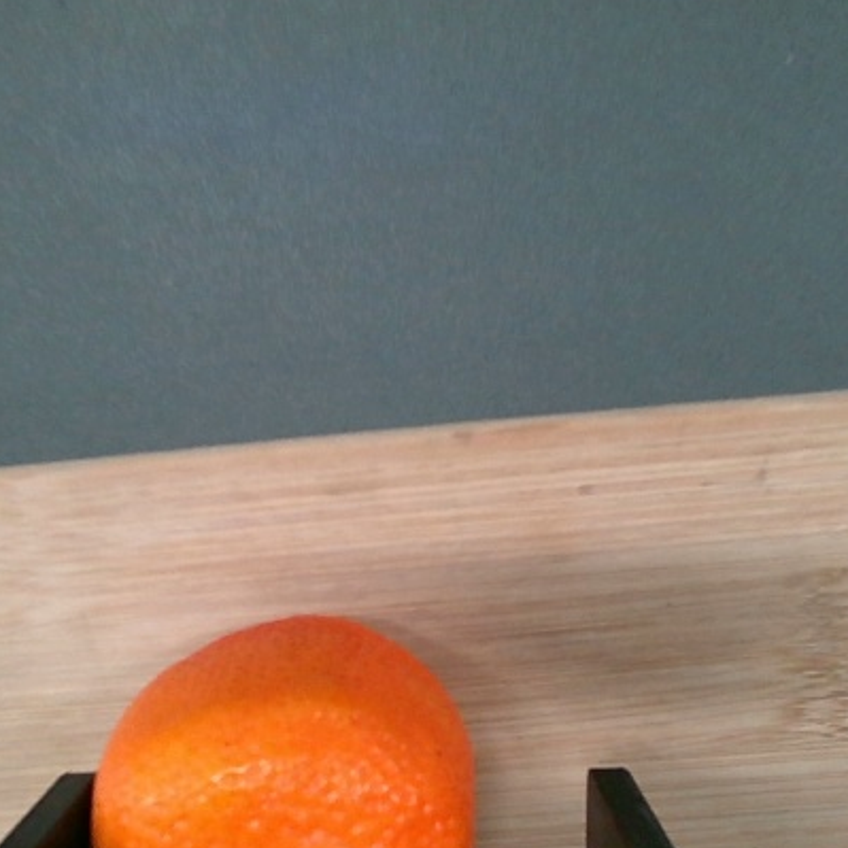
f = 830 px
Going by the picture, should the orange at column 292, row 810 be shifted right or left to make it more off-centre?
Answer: left
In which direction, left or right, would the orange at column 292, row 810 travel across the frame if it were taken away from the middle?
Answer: left
